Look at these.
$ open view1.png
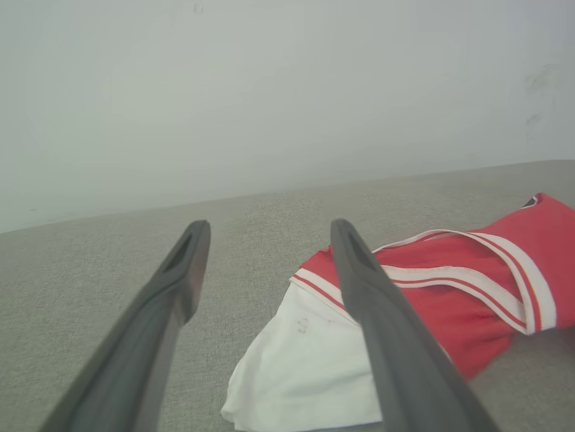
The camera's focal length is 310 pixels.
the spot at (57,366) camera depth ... 21.2 cm
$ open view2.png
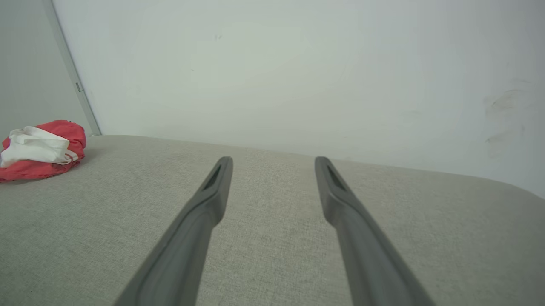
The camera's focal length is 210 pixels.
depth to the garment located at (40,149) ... 36.2 cm
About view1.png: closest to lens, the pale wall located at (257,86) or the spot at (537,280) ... The spot at (537,280)
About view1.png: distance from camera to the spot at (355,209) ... 38.6 cm
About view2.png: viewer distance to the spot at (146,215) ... 28.1 cm
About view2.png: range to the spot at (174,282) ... 5.6 cm
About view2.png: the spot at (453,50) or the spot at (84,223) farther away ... The spot at (453,50)
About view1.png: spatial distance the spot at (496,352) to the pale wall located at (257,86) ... 51.0 cm
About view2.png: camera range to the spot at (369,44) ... 49.3 cm
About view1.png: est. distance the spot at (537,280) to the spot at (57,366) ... 34.3 cm
